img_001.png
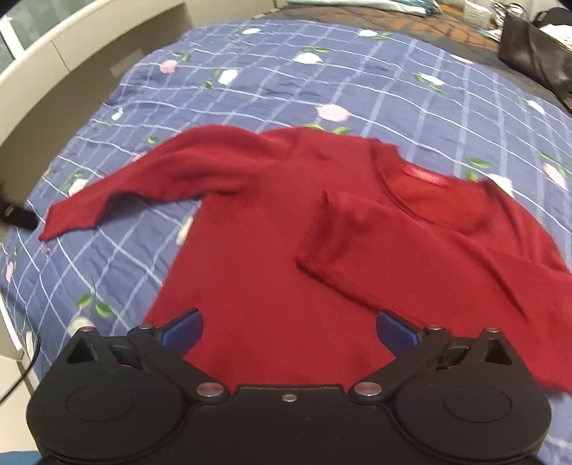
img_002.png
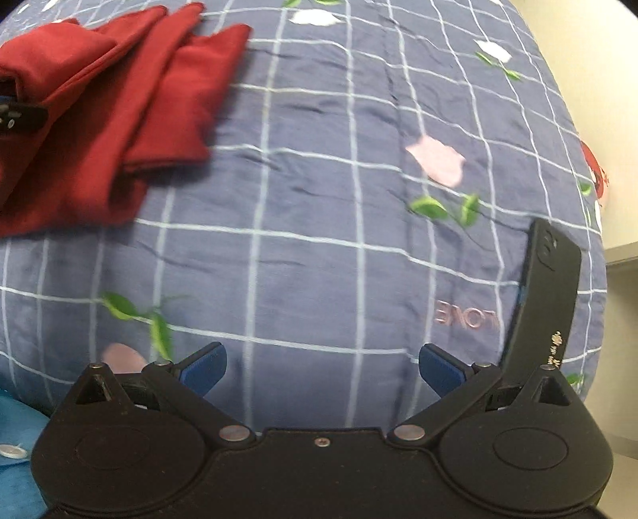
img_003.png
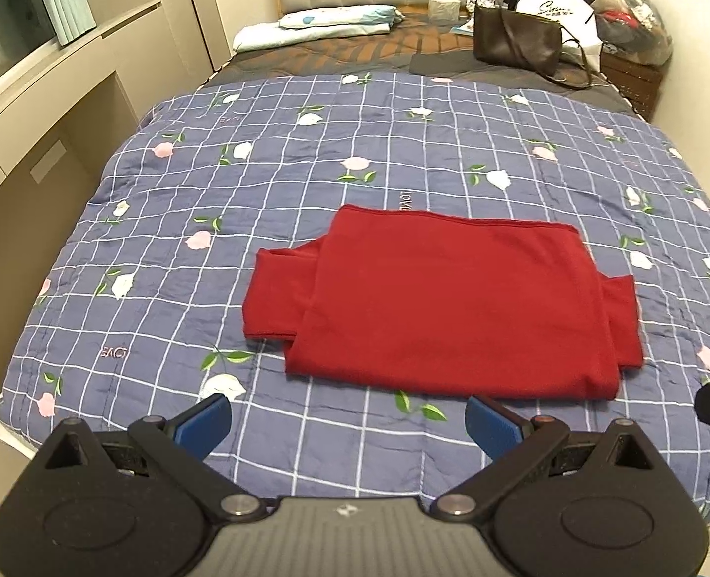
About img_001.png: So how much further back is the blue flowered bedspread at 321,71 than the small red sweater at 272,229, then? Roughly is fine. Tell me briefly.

That's about 16 cm.

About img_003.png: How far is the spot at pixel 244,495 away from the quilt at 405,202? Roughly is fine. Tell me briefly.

I'd say 56 cm.

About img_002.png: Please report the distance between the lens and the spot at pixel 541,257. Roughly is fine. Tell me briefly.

19 cm, roughly.

